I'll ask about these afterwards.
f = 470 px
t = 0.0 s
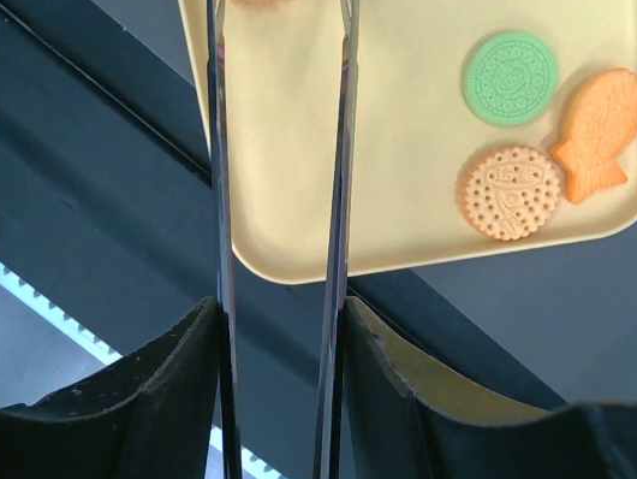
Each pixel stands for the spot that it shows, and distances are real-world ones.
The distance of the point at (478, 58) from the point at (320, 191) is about 10.1 cm.
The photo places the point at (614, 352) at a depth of 27.1 cm.
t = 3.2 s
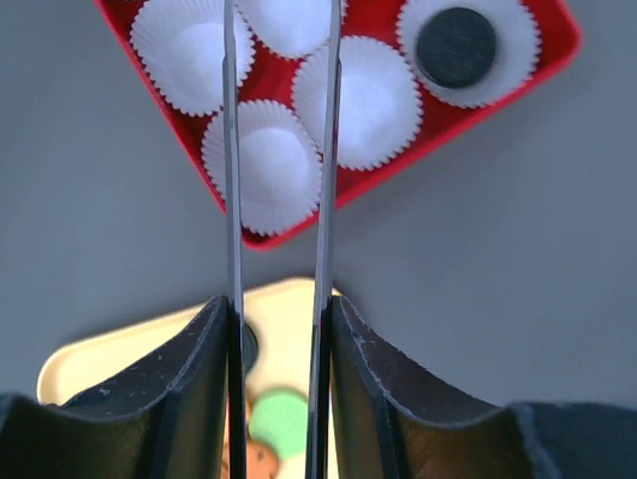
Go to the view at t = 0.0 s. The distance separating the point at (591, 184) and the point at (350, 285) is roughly 13.4 cm.
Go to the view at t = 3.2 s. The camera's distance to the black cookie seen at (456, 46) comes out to 28.0 cm.
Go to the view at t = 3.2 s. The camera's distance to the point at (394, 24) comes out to 28.7 cm.
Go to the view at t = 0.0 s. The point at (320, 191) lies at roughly 25.4 cm from the camera.
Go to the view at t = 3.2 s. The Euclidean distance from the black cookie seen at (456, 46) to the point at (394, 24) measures 3.9 cm.
